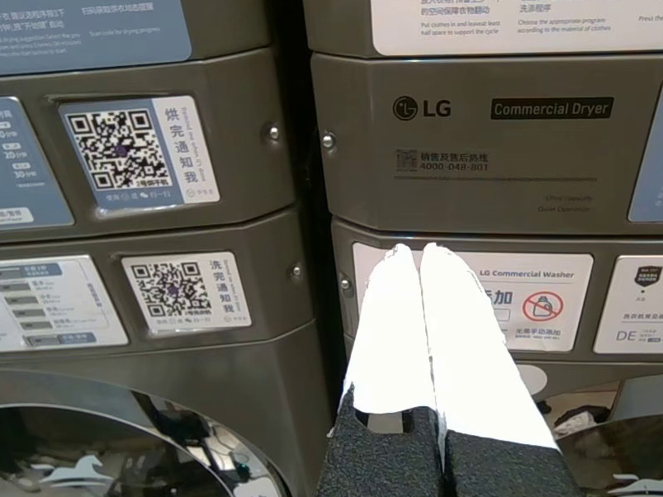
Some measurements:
Can you estimate how wide the QR sticker at (120, 147) actually is? -> approximately 64 millimetres
So how far is the QR sticker at (120, 147) from the red prohibition sign at (542, 306)? -> approximately 366 millimetres
